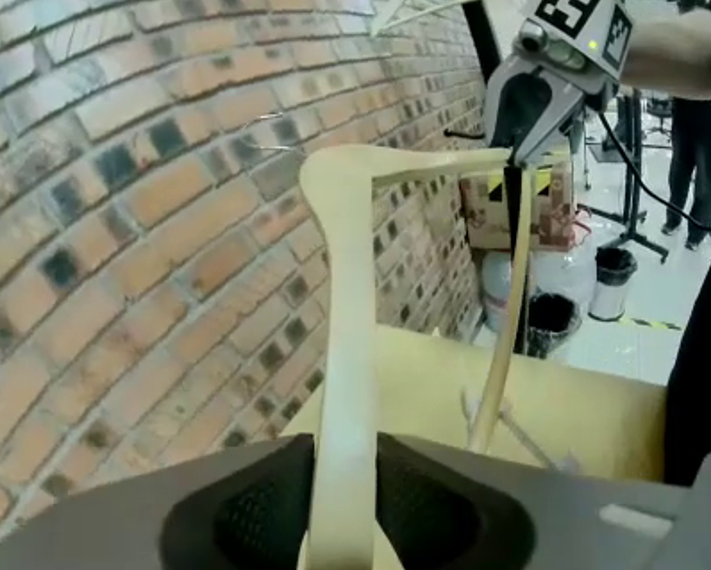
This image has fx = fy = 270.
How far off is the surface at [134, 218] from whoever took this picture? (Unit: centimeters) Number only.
27
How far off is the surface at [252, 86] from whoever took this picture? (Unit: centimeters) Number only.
36
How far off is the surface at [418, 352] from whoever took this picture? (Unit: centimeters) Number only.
52
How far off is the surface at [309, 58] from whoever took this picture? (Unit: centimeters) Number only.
43
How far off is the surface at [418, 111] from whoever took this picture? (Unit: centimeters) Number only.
74
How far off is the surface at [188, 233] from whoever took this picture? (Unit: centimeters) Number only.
33
